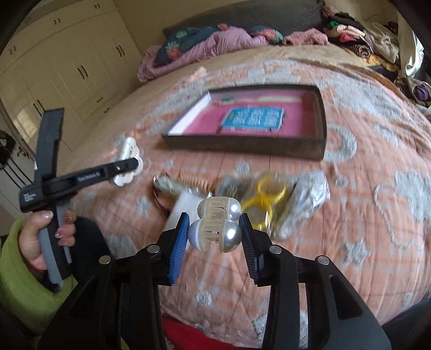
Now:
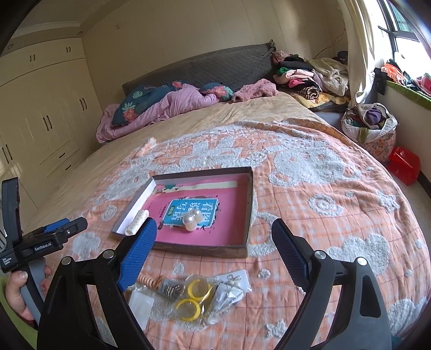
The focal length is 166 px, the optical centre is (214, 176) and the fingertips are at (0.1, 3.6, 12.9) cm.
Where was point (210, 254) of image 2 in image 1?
[281, 152]
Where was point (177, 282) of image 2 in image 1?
[241, 182]
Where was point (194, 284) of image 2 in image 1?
[266, 179]
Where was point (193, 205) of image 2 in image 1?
[255, 113]
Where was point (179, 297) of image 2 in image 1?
[244, 198]
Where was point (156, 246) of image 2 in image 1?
[215, 143]
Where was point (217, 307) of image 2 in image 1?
[296, 209]
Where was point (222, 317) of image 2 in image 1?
[297, 228]
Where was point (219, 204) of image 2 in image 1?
[285, 112]
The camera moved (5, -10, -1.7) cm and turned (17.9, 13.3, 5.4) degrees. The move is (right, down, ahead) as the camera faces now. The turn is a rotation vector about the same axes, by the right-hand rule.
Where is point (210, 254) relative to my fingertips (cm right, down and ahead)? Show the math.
Same point in image 1: (281, 152)
Lens distortion: too large to triangulate
Depth by eye ≈ 26.0 cm
Right of the camera ≈ -0.7 cm
Down from the camera ≈ 13.3 cm
From the fingertips = (right, down, depth) - fingertips = (-0.7, 13.3, 26.0) - (0.1, 3.6, 12.9) = (-0.8, 9.7, 13.1) cm
Between the fingers? no
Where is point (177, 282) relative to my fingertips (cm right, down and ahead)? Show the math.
Same point in image 1: (241, 182)
Lens distortion: too large to triangulate
Depth by eye ≈ 22.1 cm
Right of the camera ≈ -5.9 cm
Down from the camera ≈ 17.0 cm
From the fingertips = (right, down, depth) - fingertips = (-5.9, 17.0, 22.1) - (0.1, 3.6, 12.9) = (-6.0, 13.4, 9.2) cm
Between the fingers? no
